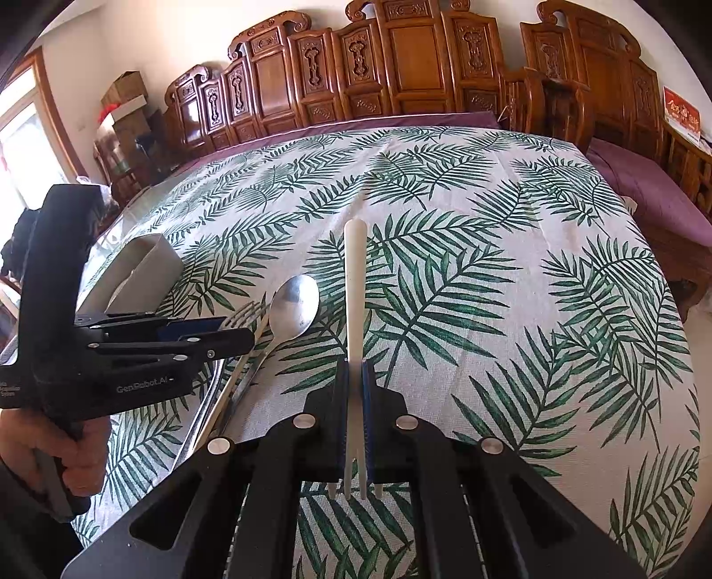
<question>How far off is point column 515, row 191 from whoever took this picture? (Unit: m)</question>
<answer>Roughly 0.251 meters from the viewpoint.</answer>
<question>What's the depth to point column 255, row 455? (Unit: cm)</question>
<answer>Maybe 6.9 centimeters.</answer>
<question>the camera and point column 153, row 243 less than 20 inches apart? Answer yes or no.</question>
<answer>yes</answer>
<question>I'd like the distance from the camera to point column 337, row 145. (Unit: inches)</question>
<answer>That's 17.5 inches.</answer>
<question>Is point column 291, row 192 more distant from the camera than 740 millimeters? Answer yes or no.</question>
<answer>no</answer>
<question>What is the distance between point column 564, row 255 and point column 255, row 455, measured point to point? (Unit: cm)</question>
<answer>Straight line: 25.4 centimeters.</answer>
